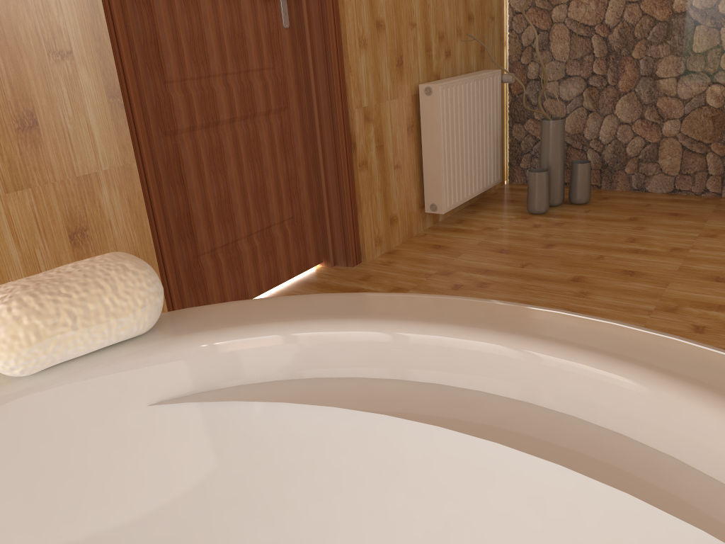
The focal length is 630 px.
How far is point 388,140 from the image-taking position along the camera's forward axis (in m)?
2.75

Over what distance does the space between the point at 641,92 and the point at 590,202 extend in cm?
61

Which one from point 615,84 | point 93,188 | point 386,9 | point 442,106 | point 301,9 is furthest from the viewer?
point 615,84

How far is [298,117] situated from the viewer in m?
2.48

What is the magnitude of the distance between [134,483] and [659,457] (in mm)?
452

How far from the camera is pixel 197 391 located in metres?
0.59

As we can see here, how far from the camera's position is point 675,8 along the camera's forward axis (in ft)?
9.95

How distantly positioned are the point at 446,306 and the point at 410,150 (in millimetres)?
2392

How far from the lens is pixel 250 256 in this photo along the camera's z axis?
2374mm

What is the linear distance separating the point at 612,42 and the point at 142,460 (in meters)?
3.34

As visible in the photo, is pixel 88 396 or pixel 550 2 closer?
pixel 88 396

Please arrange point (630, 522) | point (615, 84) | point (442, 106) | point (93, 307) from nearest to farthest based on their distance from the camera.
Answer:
point (630, 522) → point (93, 307) → point (442, 106) → point (615, 84)

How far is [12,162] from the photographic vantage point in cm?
148

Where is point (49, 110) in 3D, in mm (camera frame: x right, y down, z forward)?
(-763, -392, 1529)

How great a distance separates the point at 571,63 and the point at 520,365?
3.27 metres

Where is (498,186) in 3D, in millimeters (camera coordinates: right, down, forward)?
(822, -514, 3786)

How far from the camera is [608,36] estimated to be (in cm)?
324

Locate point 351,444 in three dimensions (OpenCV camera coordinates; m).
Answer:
(-0.01, 0.17, 0.61)

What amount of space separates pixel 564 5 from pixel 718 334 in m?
2.14

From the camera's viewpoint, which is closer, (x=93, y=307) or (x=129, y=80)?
(x=93, y=307)

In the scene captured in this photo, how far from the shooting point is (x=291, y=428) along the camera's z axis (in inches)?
23.9

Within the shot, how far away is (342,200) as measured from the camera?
261cm

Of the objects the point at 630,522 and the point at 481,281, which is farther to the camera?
the point at 481,281
